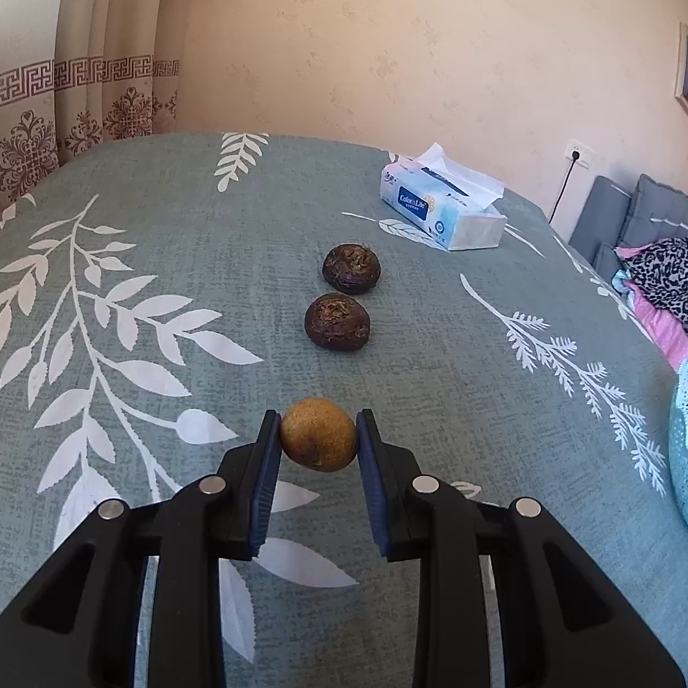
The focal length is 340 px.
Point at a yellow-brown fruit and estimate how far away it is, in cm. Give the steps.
Position in the image: (319, 434)
Endpoints: (313, 470), (325, 397)
Apparent size = sqrt((325 - 313)**2 + (470 - 397)**2) = 74 px
Physical size ~ 2.6 cm
Depth = focal length * physical size / apparent size = 340 * 2.6 / 74 = 11.9 cm
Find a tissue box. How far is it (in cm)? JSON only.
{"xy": [443, 204], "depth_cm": 29.7}
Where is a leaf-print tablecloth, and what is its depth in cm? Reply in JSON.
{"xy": [155, 255], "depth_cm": 23.0}
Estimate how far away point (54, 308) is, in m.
0.175
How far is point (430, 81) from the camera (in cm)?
83.8
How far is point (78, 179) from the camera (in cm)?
30.8
